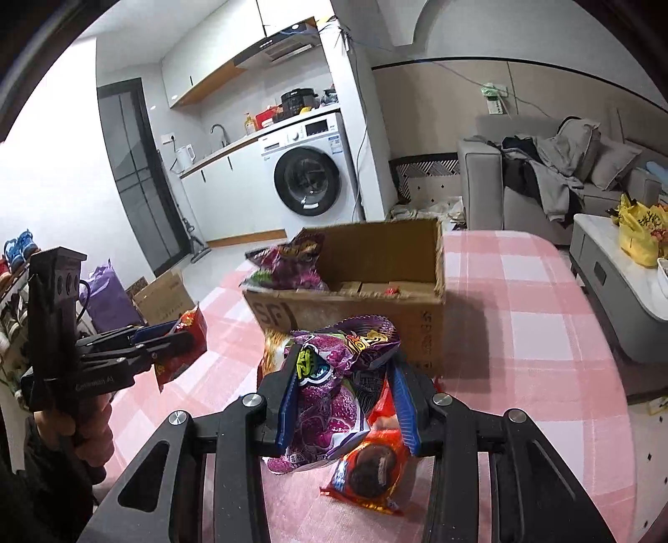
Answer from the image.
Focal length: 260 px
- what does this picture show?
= it shows a gripper's jaws around a colourful snack packet at a table in a home, with a kitchen area and a sofa in the background.
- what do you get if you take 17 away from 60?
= you get 43
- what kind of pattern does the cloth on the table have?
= it has a pink and white checked pattern.
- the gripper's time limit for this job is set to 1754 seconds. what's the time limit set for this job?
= the time limit is 1754 seconds.
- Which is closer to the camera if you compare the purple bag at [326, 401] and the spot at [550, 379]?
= purple bag at [326, 401]
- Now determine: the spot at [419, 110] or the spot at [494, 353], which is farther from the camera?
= spot at [419, 110]
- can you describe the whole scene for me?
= a gripper is reaching over a covered table with an open cardboard box and some shiny snack packets, and another hand-held gripper is on the left. behind the table there's a kitchen counter with a front-loading washing machine, and a grey sofa with clothes on it sits to the right.
